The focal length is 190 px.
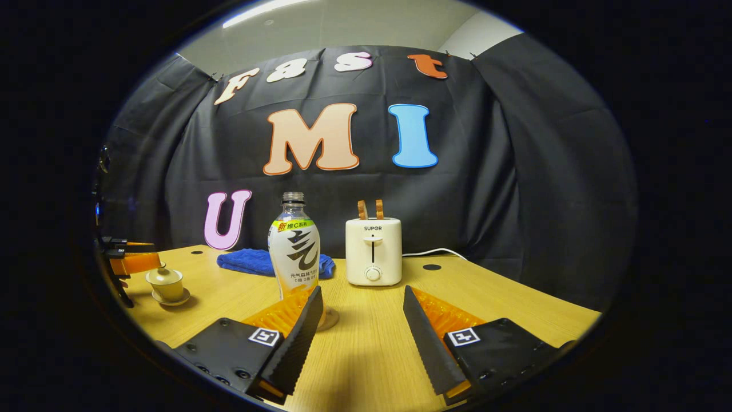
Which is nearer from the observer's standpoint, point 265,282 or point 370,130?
point 265,282

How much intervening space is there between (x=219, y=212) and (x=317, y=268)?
2.315 feet

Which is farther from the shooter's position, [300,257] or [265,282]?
[265,282]

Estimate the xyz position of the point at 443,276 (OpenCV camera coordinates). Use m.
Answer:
(0.199, 0.195, 0.421)

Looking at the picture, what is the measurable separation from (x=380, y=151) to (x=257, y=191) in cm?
51.2

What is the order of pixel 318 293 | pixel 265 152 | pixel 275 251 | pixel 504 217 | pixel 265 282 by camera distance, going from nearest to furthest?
pixel 318 293
pixel 275 251
pixel 265 282
pixel 504 217
pixel 265 152

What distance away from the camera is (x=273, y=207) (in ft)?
2.114

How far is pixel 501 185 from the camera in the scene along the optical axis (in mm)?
544

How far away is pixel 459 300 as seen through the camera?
0.277m

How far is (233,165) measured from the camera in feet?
2.039

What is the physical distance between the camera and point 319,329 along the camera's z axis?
0.208 m

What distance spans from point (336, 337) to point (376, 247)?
0.226m

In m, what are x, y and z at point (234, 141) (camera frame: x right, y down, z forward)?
(-0.600, -0.351, 0.615)

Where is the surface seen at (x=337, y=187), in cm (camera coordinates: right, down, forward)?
(-10.3, -8.9, 63.7)

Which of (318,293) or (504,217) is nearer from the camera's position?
(318,293)

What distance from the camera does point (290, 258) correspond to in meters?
0.175

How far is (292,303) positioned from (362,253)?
0.940ft

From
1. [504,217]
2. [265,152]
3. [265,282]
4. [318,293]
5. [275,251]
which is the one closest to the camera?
[318,293]

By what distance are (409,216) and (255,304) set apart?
0.536 metres

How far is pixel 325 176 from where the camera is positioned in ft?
2.084

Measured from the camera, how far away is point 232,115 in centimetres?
60.8

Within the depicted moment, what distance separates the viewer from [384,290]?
365 mm

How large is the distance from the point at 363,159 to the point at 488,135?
1.708 ft
